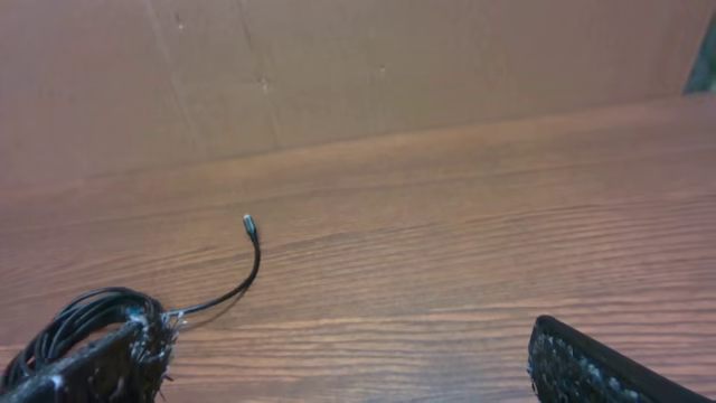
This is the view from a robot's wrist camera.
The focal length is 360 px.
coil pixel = (84,319)
